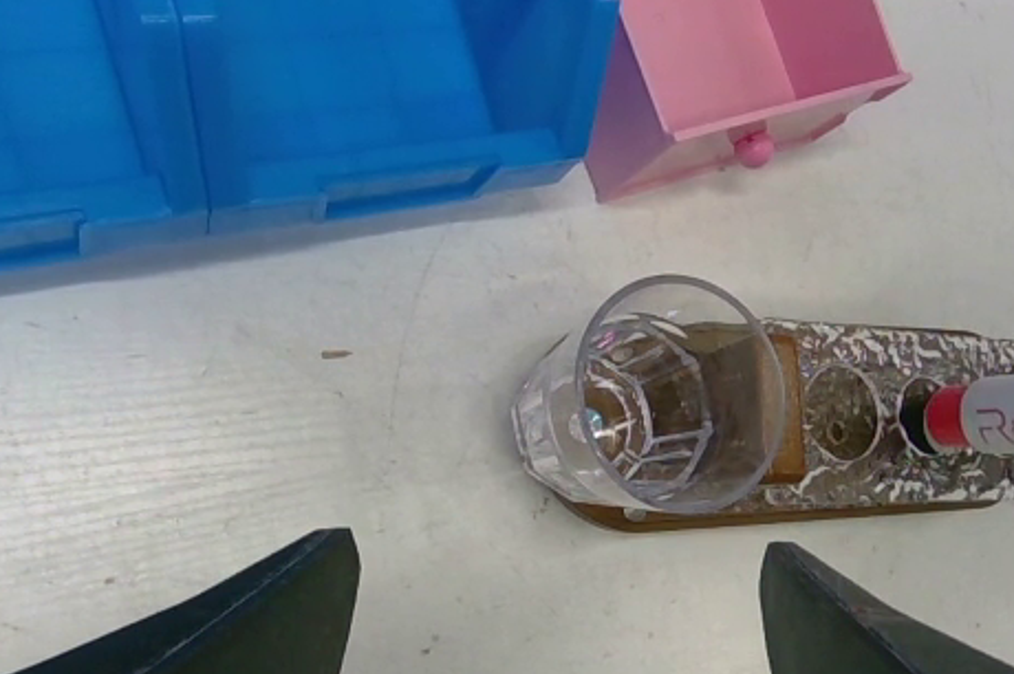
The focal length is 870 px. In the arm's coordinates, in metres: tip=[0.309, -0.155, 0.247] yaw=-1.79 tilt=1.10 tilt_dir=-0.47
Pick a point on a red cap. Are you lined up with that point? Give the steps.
Red cap: at (944, 408)
Spot straight below the gripper: (335, 577)
Gap right in the picture ≈ 0.219 m
Gap up in the picture ≈ 0.070 m
Picture right, in the arm's axes = (cos(yaw), sin(yaw)) = (cos(-1.79), sin(-1.79)) = (-0.217, -0.976)
Picture up, in the arm's axes = (-sin(yaw), cos(yaw)) = (0.976, -0.217)
Move = gap right × picture right + gap up × picture up = 0.219 × (-0.217, -0.976) + 0.070 × (0.976, -0.217) = (0.021, -0.229) m
New position = tip + move = (0.309, -0.155) + (0.021, -0.229) = (0.330, -0.384) m
Distance to move = √(0.021² + (-0.229)²) = 0.230 m
Lined up (within 0.02 m)? 0.230 ≥ 0.02, so no
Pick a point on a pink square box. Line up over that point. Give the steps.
Pink square box: at (752, 40)
Spot straight below the gripper: (335, 577)
Gap right in the picture ≈ 0.203 m
Gap up in the picture ≈ 0.294 m
Picture right, in the arm's axes = (cos(yaw), sin(yaw)) = (cos(-1.79), sin(-1.79)) = (-0.217, -0.976)
Picture up, in the arm's axes = (-sin(yaw), cos(yaw)) = (0.976, -0.217)
Move = gap right × picture right + gap up × picture up = 0.203 × (-0.217, -0.976) + 0.294 × (0.976, -0.217) = (0.243, -0.262) m
New position = tip + move = (0.309, -0.155) + (0.243, -0.262) = (0.552, -0.417) m
Distance to move = √(0.243² + (-0.262)²) = 0.357 m
Lined up before moving (within 0.02 m)? 0.357 ≥ 0.02, so no
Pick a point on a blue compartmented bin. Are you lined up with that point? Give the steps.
Blue compartmented bin: at (106, 84)
Spot straight below the gripper: (335, 577)
Gap right in the picture ≈ -0.100 m
Gap up in the picture ≈ 0.189 m
Picture right, in the arm's axes = (cos(yaw), sin(yaw)) = (cos(-1.79), sin(-1.79)) = (-0.217, -0.976)
Picture up, in the arm's axes = (-sin(yaw), cos(yaw)) = (0.976, -0.217)
Move = gap right × picture right + gap up × picture up = -0.100 × (-0.217, -0.976) + 0.189 × (0.976, -0.217) = (0.206, 0.057) m
New position = tip + move = (0.309, -0.155) + (0.206, 0.057) = (0.515, -0.098) m
Distance to move = √(0.206² + 0.057²) = 0.214 m
Lined up (within 0.02 m)? 0.214 ≥ 0.02, so no
